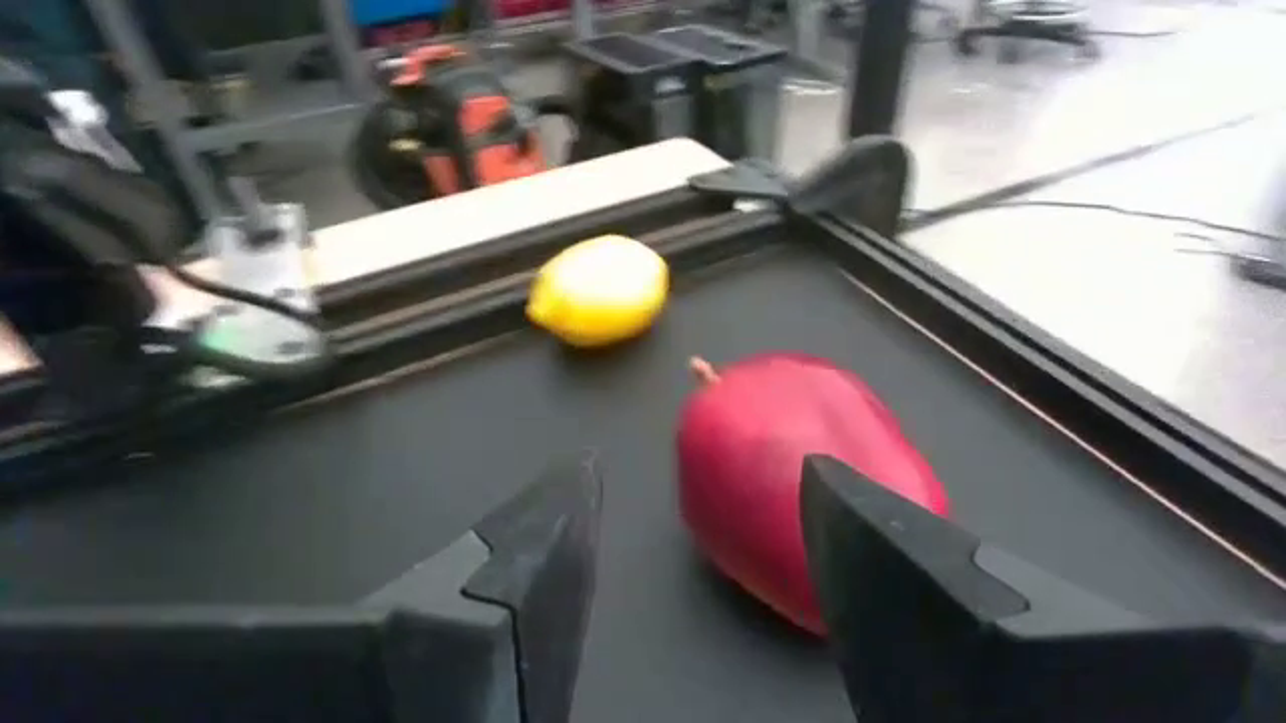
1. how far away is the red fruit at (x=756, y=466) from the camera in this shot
It's 7.5 in away.
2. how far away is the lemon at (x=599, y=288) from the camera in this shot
It's 12.2 in away.
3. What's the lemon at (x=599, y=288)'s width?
Somewhere near 2.3 in.
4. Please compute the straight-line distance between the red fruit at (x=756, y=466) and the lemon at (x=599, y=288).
Just about 5.8 in.
